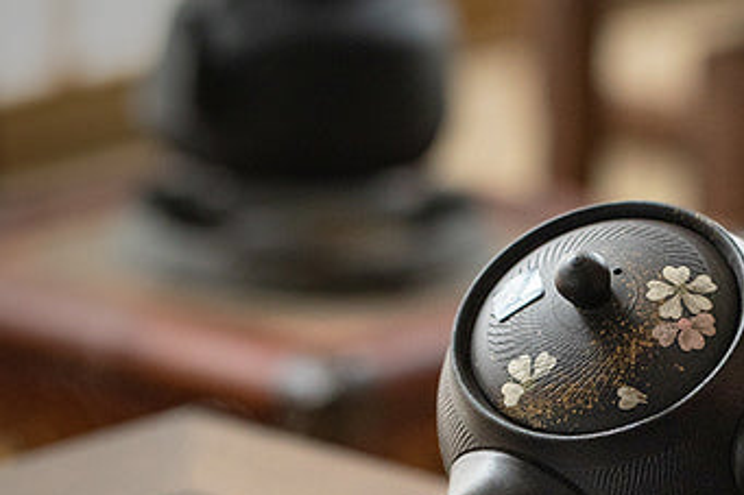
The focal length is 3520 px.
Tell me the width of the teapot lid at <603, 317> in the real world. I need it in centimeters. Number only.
8.6
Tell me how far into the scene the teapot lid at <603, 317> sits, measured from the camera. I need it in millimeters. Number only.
1017
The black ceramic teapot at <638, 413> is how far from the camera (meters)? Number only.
1.009
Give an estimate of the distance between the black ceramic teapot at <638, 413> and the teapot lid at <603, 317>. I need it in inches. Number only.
1.2
